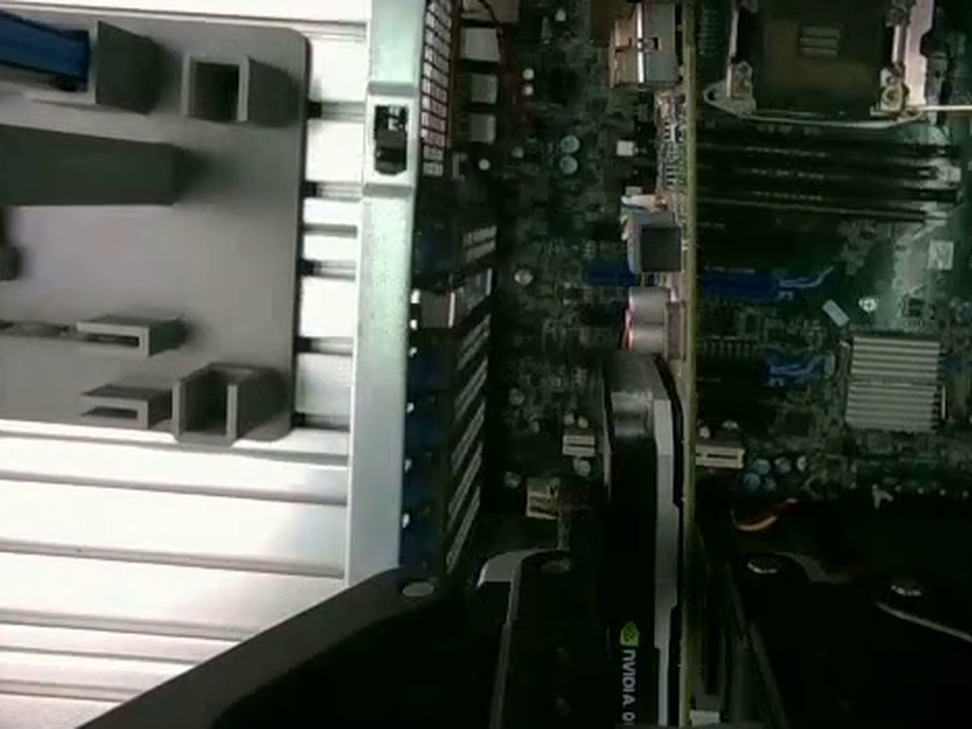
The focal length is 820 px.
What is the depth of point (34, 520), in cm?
42.8
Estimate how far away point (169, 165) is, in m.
0.397
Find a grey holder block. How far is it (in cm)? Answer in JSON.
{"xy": [223, 399], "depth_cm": 40.6}
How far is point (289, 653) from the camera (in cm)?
8.4
